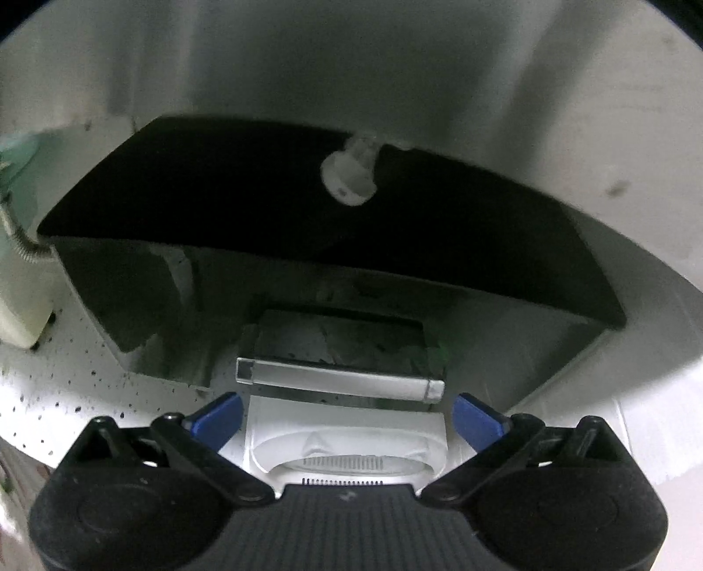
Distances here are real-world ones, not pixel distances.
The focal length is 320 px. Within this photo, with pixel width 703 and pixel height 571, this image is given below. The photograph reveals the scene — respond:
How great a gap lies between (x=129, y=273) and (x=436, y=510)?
217 mm

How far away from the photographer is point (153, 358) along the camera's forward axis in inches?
10.66

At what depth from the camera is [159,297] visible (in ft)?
0.66

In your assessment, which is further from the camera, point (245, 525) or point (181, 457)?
point (181, 457)

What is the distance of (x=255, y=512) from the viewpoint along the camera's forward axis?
0.05 m

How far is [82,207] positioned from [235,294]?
12.4 cm

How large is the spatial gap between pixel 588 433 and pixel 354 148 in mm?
187

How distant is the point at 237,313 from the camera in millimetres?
211

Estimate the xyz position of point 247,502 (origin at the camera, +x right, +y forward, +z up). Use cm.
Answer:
(-2.0, 5.5, -3.6)

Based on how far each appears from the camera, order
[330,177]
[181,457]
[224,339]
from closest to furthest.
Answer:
[181,457] → [330,177] → [224,339]

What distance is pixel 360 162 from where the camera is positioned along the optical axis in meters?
0.18

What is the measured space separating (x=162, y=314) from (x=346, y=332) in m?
0.14

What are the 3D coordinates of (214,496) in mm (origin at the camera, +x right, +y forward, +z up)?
(-27, 55, -36)

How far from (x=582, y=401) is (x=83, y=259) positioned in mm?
444

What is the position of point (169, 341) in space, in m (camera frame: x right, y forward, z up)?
(-0.151, 0.245, -0.018)

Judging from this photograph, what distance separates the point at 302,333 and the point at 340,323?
0.03m

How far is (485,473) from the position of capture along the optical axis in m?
0.06

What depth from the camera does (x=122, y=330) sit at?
9.28 inches

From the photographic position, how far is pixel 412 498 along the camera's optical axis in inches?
2.25

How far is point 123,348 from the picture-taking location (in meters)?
0.26

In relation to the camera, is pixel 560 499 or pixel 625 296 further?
pixel 625 296

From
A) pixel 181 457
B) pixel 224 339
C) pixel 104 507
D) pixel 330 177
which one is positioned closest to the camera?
pixel 104 507
